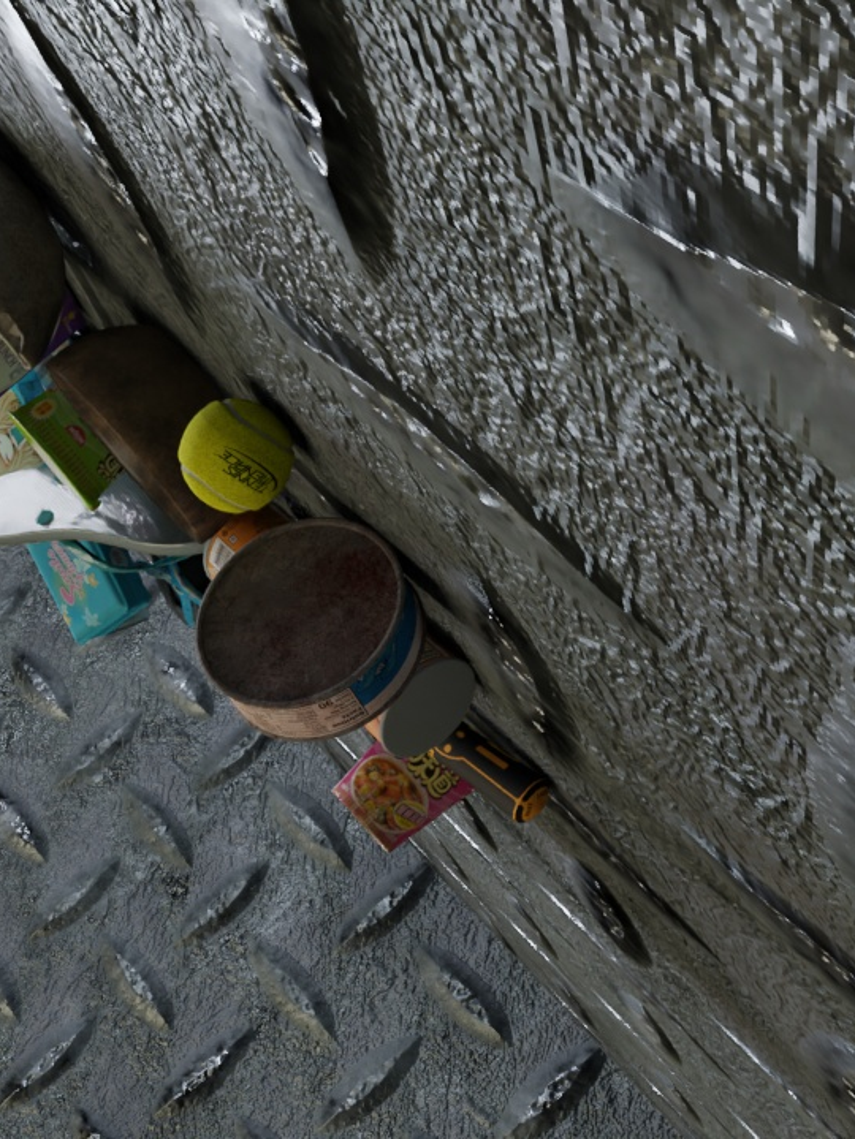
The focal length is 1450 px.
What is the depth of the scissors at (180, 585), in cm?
121.6
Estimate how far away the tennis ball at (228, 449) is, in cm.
83.8
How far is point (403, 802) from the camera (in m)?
1.151
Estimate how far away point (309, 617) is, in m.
0.832
